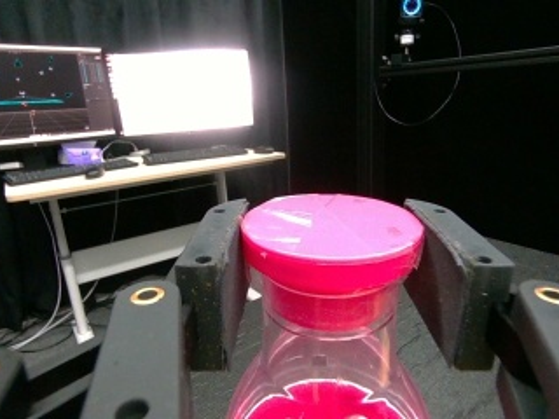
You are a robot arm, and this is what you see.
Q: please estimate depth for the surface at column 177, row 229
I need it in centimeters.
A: 194.3
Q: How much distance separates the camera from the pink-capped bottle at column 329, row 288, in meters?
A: 0.072
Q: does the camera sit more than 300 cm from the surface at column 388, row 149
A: No.
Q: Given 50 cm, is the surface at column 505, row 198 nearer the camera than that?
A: No.
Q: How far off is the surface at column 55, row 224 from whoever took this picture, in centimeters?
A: 151.5
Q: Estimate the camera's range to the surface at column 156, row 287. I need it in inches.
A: 2.9
